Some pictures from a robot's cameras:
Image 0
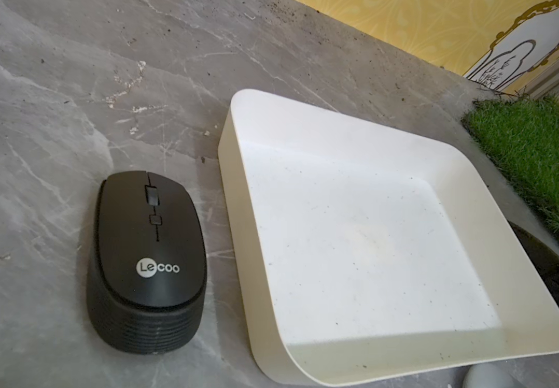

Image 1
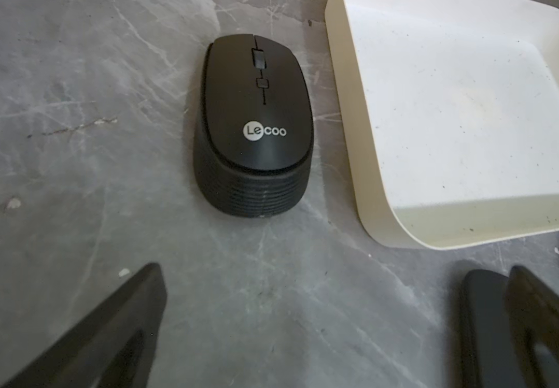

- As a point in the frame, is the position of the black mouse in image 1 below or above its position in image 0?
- Above
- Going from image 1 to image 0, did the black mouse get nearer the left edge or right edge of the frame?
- Left edge
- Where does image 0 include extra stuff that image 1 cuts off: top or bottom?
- Top
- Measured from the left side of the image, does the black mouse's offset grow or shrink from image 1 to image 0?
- Shrink
